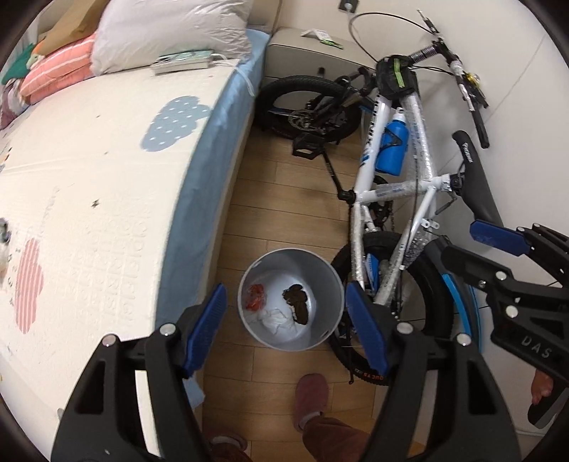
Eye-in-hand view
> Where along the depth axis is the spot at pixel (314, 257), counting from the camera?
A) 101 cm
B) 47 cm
B
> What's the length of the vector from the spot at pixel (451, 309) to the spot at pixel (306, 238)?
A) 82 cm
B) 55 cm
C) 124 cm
B
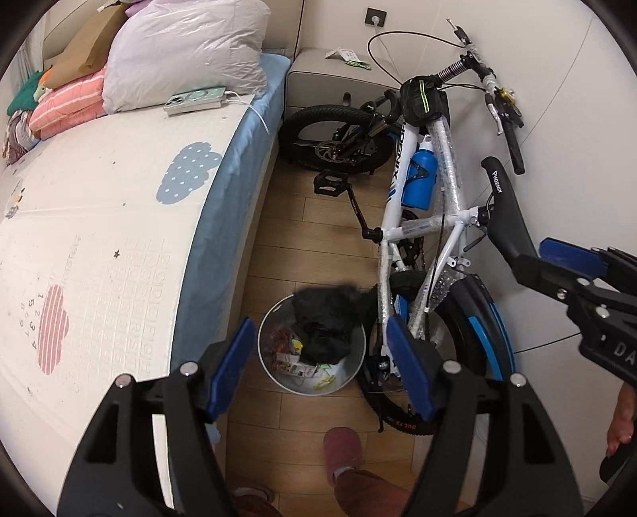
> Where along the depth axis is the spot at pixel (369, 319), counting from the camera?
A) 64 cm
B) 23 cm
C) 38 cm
A
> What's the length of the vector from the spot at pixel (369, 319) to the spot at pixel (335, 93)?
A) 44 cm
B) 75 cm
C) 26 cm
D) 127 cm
B
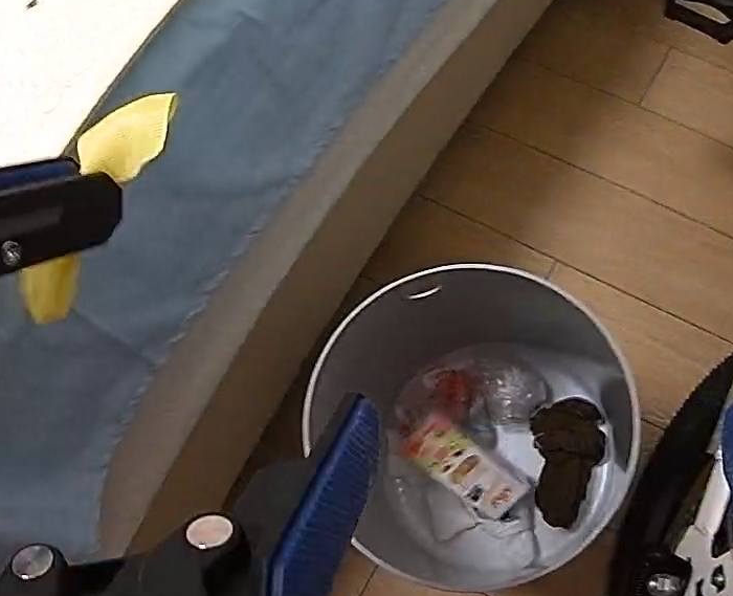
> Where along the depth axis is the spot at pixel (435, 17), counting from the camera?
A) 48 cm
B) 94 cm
A
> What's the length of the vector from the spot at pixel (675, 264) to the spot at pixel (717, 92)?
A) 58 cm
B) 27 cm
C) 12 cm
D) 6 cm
B
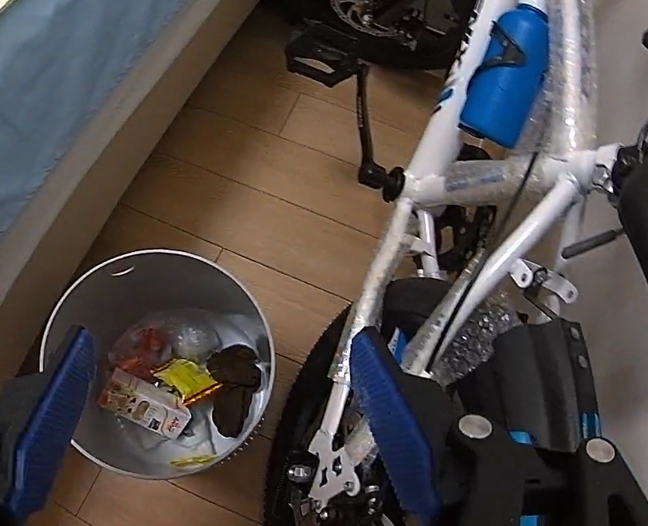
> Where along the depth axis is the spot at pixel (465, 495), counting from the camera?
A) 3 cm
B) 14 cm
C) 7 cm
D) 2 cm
C
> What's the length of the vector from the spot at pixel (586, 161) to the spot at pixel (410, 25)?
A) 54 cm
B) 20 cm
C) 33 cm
A
